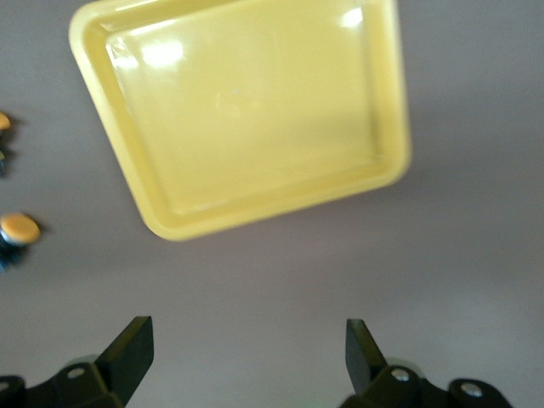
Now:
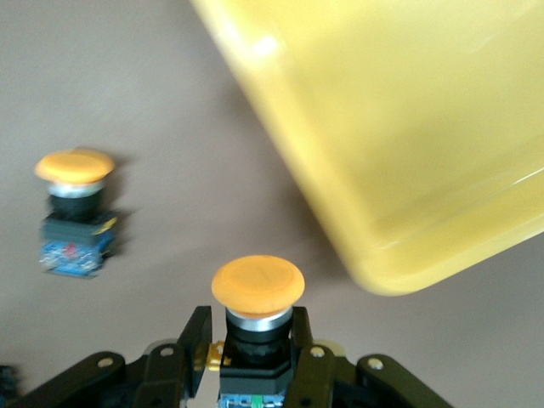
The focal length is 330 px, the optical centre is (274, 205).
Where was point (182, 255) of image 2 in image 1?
[40, 186]
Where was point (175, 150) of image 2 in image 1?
[48, 124]
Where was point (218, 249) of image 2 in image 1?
[63, 188]
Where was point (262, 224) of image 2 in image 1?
[93, 181]
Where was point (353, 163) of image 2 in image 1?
[150, 161]
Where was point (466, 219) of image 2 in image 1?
[209, 209]
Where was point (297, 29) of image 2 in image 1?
[128, 83]
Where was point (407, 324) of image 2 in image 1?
[173, 264]
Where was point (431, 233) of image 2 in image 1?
[190, 212]
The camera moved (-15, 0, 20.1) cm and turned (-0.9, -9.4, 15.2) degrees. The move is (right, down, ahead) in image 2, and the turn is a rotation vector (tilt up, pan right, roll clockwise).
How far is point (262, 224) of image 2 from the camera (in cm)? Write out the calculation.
Same point in image 1: (93, 181)
Lens distortion: small
With the camera's turn undone = (93, 181) rotated by (0.9, 9.4, -15.2) degrees = (157, 216)
Disparity in x = 157 - 262 = -105 px
Pixels from centre = 157 - 274 = -117 px
Depth = (focal length * move right - pixels from centre * move ahead) / disparity = (330 * (-15) - (-117) * 20.1) / (-105) = (-4950 - (-2351.7)) / (-105) = -2598.3 / (-105) = 24.7 cm
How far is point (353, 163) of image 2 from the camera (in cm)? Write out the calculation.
Same point in image 1: (150, 161)
Lens distortion: small
With the camera's turn undone = (150, 161) rotated by (0.9, 9.4, -15.2) degrees = (201, 184)
Disparity in x = 201 - 353 = -152 px
Pixels from centre = 201 - 274 = -73 px
Depth = (focal length * move right - pixels from centre * move ahead) / disparity = (330 * (-15) - (-73) * 20.1) / (-152) = (-4950 - (-1467.3)) / (-152) = -3482.7 / (-152) = 22.9 cm
